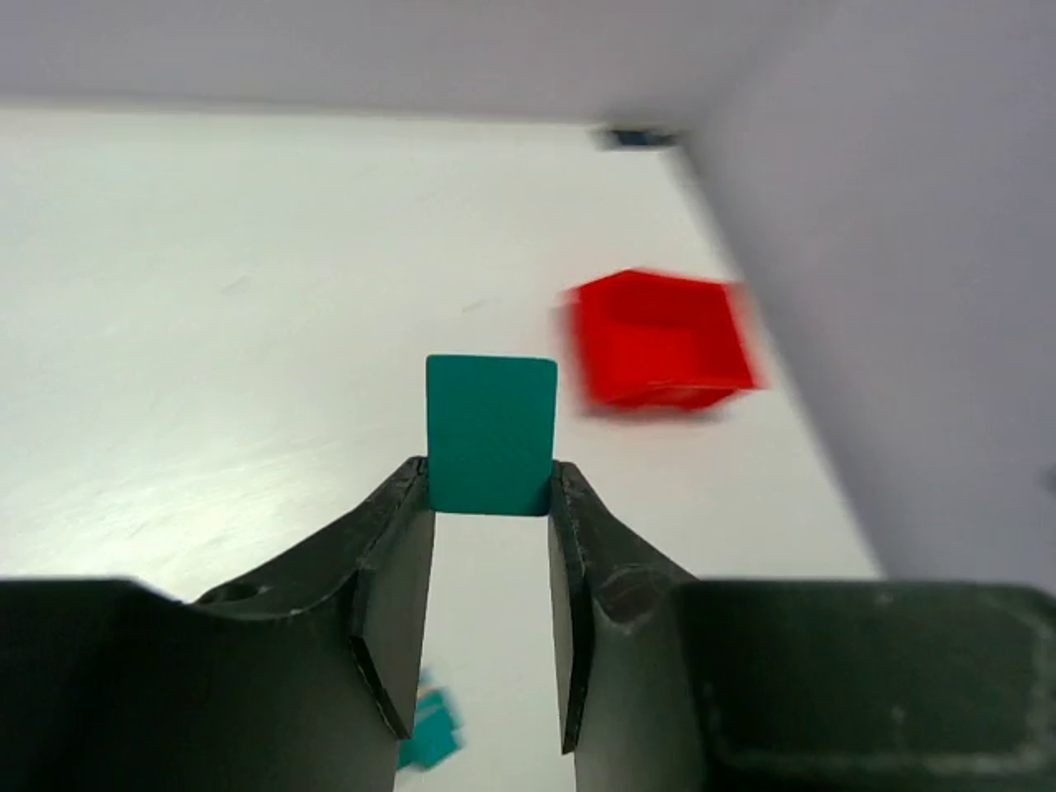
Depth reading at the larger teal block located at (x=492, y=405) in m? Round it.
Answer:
0.13 meters
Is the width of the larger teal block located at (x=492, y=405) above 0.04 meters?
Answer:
Nope
